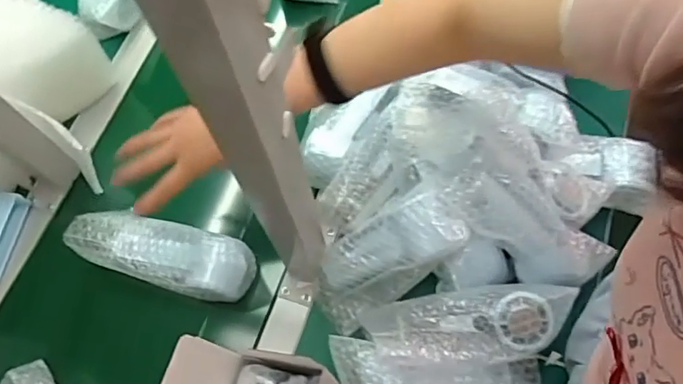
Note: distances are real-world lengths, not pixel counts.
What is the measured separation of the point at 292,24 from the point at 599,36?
25.48 inches

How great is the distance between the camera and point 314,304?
62.8cm

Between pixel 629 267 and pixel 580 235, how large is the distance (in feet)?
1.01

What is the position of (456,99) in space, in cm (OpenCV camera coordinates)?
(12.3, -9.9, 58.1)

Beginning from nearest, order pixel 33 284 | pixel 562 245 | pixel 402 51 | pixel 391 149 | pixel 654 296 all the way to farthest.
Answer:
1. pixel 654 296
2. pixel 402 51
3. pixel 562 245
4. pixel 391 149
5. pixel 33 284

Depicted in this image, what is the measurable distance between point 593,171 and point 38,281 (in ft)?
2.34

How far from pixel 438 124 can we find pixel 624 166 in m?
0.21

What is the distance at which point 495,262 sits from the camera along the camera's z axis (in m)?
0.57

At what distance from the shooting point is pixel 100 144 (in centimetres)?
73.1

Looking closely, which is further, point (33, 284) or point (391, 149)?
point (33, 284)

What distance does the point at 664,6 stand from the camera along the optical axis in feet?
0.74

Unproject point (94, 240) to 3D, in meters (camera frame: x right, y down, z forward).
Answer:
(-0.270, 0.053, 0.598)

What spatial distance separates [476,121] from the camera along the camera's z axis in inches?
22.72

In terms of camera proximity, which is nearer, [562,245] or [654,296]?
[654,296]

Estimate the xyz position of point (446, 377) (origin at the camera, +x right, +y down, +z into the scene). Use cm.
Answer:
(10.2, 18.0, 52.9)

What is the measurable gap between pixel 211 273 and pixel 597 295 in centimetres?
39.4

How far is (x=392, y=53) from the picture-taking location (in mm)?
450

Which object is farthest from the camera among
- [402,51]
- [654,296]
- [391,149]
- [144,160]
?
[391,149]

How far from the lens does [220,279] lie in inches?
22.79

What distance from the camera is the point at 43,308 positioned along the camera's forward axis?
0.72m

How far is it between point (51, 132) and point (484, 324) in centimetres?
51.9

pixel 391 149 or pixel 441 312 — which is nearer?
pixel 441 312

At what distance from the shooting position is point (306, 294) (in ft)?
2.05
